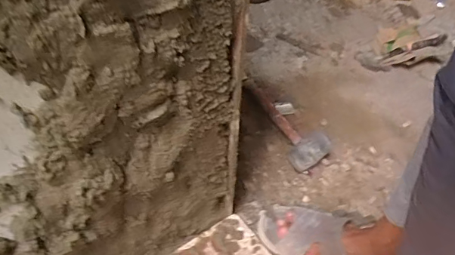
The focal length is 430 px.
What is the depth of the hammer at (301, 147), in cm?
103.2
